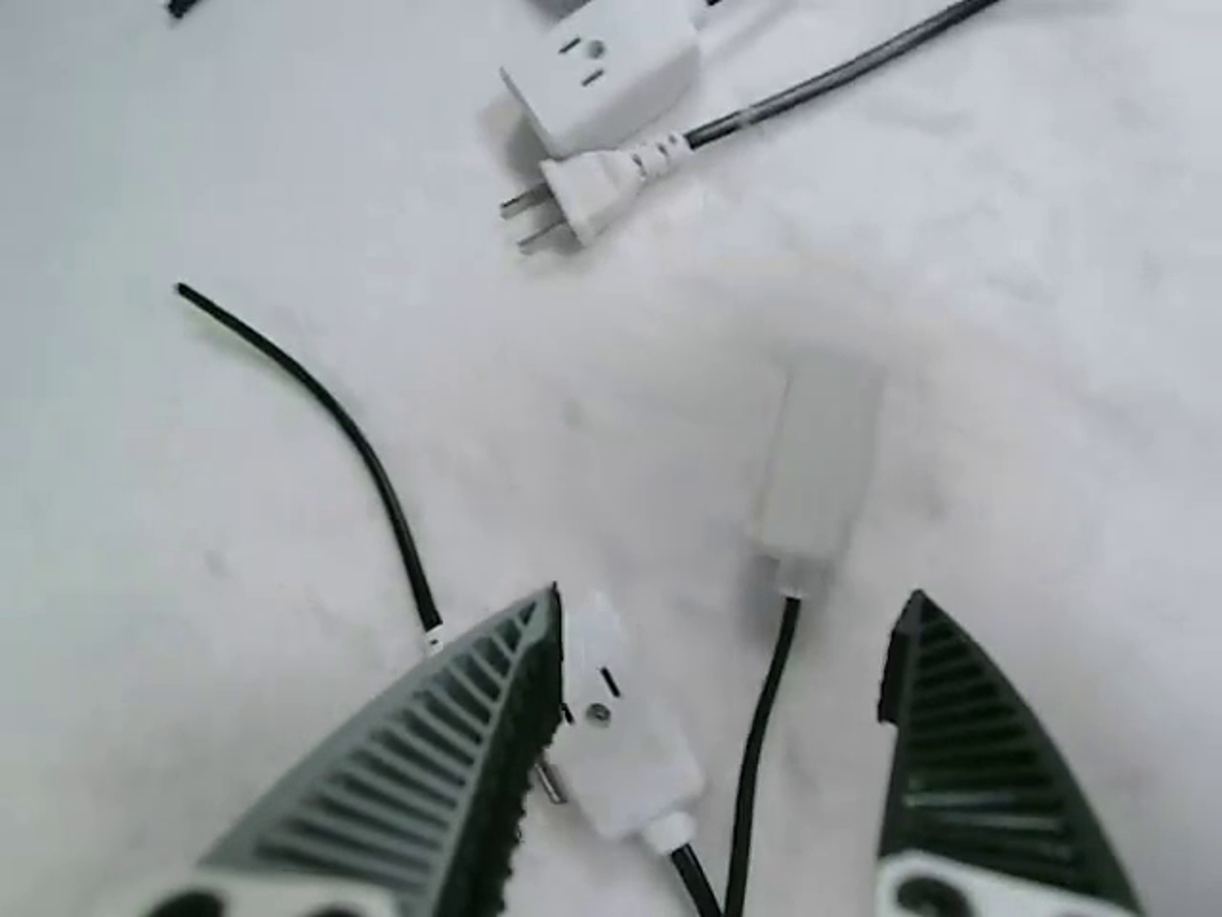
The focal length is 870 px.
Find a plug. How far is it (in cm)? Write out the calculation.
Location: (621, 755)
Endpoints: (555, 769), (666, 705)
Size in pixels = sqrt((666 - 555)^2 + (769 - 705)^2) = 128 px
True size ≈ 2.8 cm
Depth = focal length * true size / size in pixels = 870 * 2.8 / 128 = 19.0 cm
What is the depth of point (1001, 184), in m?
0.193
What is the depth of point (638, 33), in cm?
20.7
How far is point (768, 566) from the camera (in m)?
0.190
